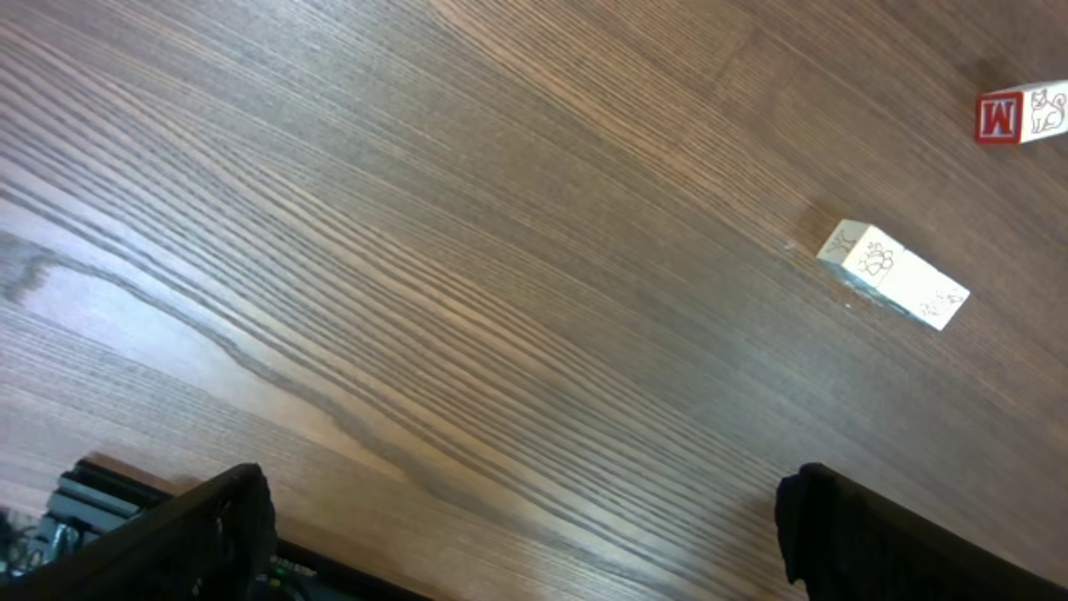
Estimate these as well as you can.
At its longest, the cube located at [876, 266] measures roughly 95 mm.
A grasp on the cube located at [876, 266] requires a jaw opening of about 35 mm.
